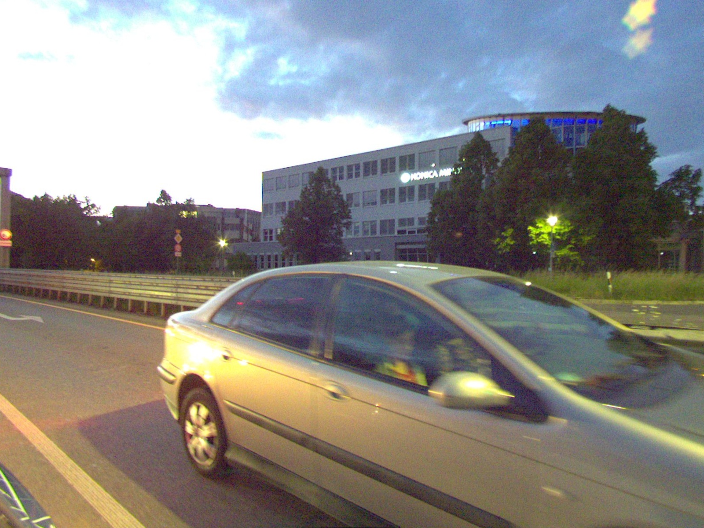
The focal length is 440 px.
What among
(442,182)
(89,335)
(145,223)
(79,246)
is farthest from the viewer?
(145,223)

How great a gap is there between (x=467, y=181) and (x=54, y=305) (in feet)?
92.3

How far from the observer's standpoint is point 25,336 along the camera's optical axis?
9148 millimetres

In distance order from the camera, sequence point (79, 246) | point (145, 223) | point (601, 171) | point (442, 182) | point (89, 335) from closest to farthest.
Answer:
point (89, 335), point (601, 171), point (442, 182), point (79, 246), point (145, 223)

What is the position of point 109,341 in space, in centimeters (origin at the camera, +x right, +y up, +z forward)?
(-462, -144, 840)

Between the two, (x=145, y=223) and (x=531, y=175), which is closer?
(x=531, y=175)

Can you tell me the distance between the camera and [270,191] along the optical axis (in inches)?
2562

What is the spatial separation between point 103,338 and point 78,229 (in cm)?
5191

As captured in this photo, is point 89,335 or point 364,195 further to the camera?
point 364,195

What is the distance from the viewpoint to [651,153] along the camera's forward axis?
28977 millimetres

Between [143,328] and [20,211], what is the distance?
52.3 metres

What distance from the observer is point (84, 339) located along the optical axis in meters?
8.60

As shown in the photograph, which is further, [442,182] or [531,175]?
[442,182]

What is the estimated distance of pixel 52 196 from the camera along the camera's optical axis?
56.0 m

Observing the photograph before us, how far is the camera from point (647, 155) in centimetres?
2931

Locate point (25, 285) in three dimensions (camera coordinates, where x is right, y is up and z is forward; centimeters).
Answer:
(-1410, -88, 1905)

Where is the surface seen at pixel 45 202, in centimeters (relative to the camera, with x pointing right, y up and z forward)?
(-3678, 725, 5283)

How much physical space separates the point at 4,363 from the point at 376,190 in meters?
49.0

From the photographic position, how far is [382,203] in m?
54.6

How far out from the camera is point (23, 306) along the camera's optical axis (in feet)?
50.1

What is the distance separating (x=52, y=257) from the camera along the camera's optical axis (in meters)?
51.2

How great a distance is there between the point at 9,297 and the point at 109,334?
44.9 ft

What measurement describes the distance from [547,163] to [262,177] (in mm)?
46025
